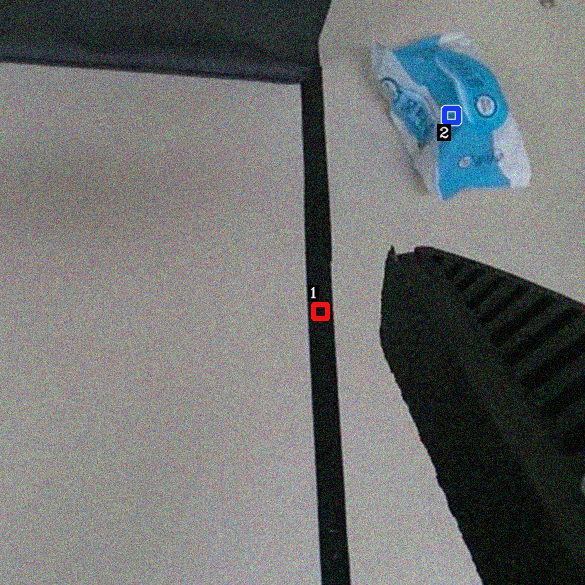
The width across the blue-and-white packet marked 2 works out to 0.082 meters.
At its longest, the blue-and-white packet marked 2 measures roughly 0.131 meters.
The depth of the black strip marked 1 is 0.455 meters.
